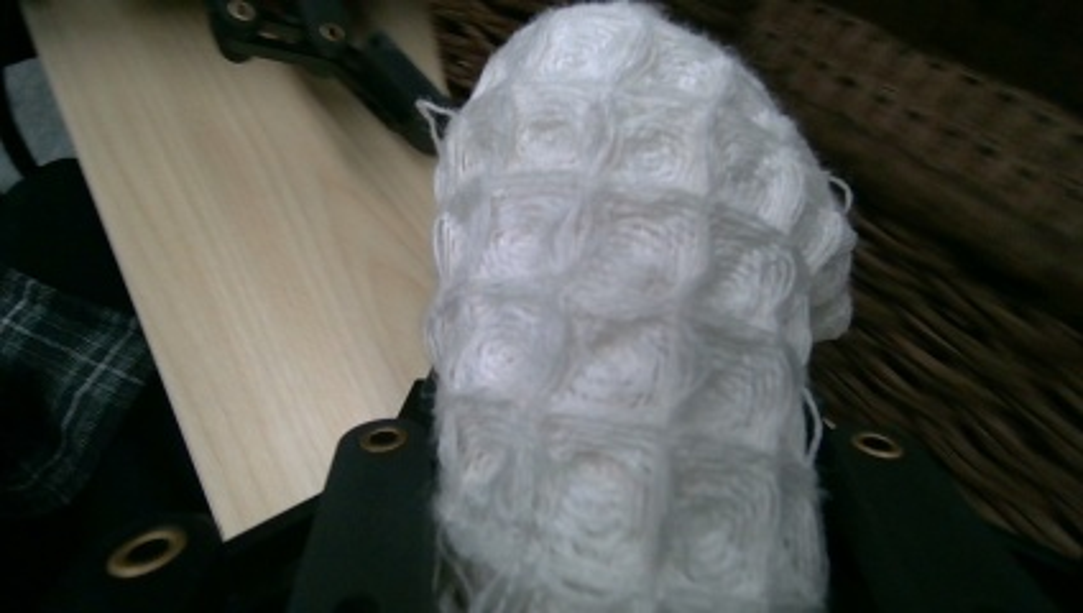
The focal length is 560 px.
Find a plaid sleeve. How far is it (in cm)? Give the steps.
Location: (77, 363)
Edges: (76, 300), (76, 494)
Size in pixels = 494 - 300 = 194 px
Physical size ≈ 7.7 cm
Distance = focal length · physical size / size in pixels = 560 · 7.7 / 194 = 22.2 cm
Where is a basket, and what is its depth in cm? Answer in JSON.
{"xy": [948, 282], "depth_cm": 9.3}
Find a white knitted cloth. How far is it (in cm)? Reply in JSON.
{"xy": [644, 236], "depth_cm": 6.7}
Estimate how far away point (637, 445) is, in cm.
6.0
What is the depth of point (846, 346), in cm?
10.7
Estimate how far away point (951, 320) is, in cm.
9.8
